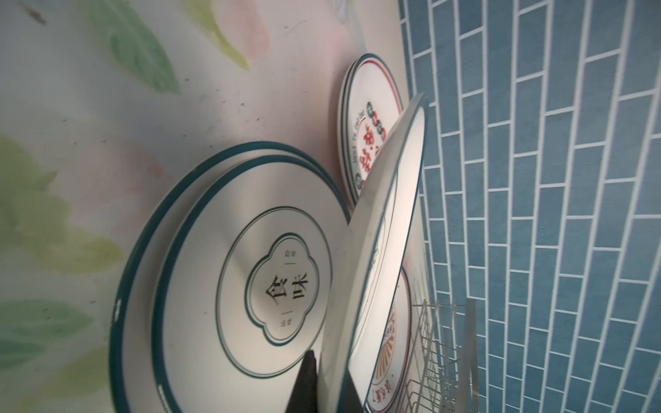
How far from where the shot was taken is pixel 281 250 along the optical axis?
175 mm

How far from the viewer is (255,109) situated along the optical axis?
169 millimetres

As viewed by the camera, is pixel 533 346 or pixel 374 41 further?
pixel 533 346

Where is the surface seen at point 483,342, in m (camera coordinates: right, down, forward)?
(0.463, 0.309, 0.658)

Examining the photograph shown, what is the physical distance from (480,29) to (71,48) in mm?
551

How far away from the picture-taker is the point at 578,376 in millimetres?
558

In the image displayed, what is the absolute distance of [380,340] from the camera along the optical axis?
17.6 cm

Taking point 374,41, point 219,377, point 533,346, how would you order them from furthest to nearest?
point 533,346 → point 374,41 → point 219,377

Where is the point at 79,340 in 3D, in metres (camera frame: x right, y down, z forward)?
(-0.102, 0.045, 0.097)

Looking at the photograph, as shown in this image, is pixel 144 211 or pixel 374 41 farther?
pixel 374 41

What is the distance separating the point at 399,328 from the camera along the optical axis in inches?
14.09

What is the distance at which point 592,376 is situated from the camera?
54.0cm

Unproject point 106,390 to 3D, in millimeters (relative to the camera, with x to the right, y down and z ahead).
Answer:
(-97, 69, 104)

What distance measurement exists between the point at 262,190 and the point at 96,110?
0.08 metres

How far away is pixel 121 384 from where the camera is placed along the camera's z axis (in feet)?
0.32

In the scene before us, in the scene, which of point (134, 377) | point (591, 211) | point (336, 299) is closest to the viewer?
point (336, 299)

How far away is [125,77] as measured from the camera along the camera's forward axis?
0.11m

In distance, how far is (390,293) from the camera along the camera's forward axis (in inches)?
6.92

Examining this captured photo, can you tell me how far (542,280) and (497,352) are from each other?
0.842 ft

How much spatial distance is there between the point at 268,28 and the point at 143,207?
6.13 inches

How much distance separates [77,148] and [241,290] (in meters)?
0.10

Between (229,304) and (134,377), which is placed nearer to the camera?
(134,377)

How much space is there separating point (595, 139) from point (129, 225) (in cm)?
62.9
